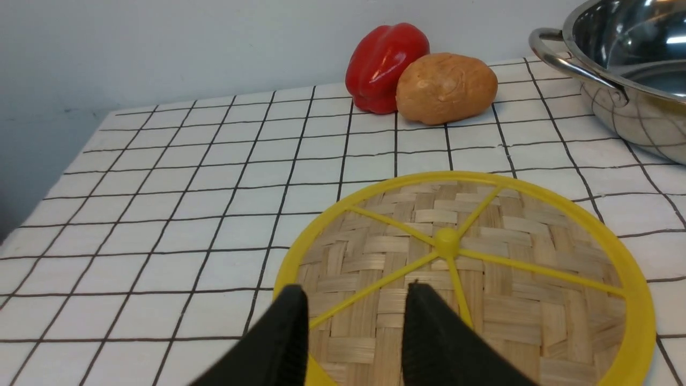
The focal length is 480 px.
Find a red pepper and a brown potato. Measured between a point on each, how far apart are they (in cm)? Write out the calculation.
Red pepper: at (383, 64), depth ≈ 45.4 cm
Brown potato: at (447, 88), depth ≈ 42.0 cm
Offset in the image plane ≈ 6.1 cm
Depth offset = 45.4 - 42.0 = 3.4 cm
Straight-line distance = √(offset in the image plane² + depth offset²) = √(6.1² + 3.4²) = 7.0 cm
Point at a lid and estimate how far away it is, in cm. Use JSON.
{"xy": [514, 316], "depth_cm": 25.3}
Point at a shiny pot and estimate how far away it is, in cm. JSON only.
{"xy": [632, 114], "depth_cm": 35.7}
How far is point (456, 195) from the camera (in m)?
0.340
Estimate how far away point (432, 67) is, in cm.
42.4
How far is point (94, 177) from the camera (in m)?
0.468
